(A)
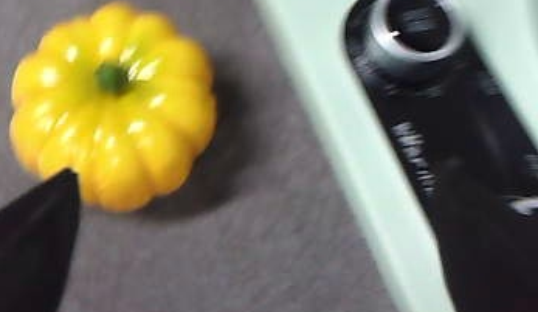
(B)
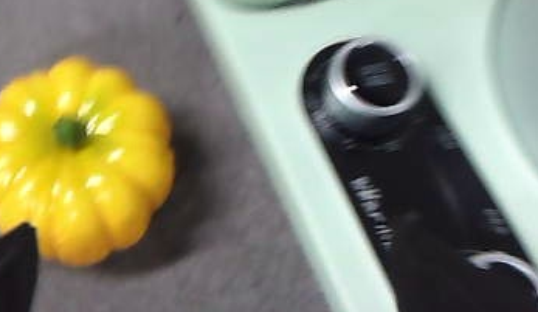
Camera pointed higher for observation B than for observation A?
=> yes
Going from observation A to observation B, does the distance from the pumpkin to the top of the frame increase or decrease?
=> increase
